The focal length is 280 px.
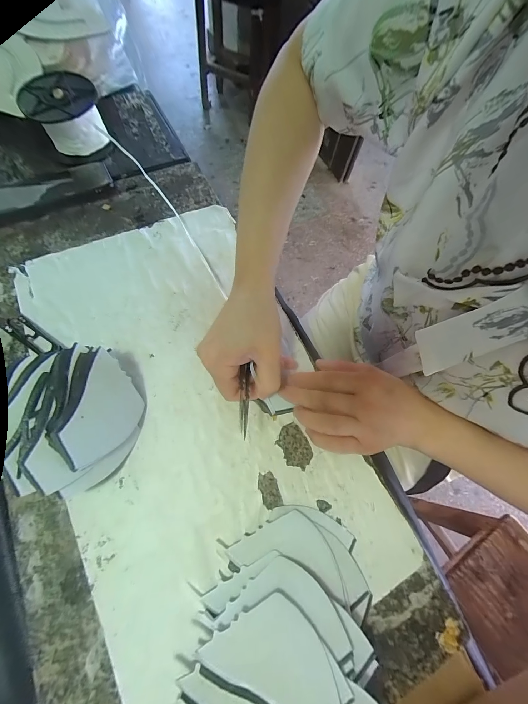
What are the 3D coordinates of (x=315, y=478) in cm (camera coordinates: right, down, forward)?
(4.8, 11.8, 25.8)

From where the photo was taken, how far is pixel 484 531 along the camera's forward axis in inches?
19.83

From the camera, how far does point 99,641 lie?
20.8cm

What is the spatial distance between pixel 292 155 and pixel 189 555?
0.378m

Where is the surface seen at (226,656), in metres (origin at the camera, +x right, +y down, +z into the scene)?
(-0.026, 0.207, 0.189)

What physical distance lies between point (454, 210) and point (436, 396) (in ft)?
0.537

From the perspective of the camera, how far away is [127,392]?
254 millimetres

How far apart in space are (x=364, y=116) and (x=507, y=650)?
28.91 inches

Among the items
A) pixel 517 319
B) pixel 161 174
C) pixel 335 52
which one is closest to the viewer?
pixel 517 319

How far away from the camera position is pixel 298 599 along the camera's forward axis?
0.206m

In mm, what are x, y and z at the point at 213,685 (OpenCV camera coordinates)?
(-34, 225, 187)

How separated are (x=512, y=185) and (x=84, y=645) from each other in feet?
1.357

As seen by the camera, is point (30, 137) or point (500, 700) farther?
point (30, 137)

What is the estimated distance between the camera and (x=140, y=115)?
454 millimetres

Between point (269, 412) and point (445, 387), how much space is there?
16.5 cm

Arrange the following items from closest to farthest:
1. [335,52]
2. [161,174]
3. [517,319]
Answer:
[517,319] → [335,52] → [161,174]

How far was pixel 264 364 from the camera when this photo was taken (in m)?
0.238

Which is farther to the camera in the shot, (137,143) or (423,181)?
(137,143)

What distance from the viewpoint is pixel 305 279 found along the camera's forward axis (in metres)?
1.274

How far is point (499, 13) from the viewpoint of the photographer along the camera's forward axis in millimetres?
139

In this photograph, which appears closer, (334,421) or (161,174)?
(334,421)

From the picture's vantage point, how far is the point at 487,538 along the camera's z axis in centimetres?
48.0

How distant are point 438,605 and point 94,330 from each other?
40.6 centimetres
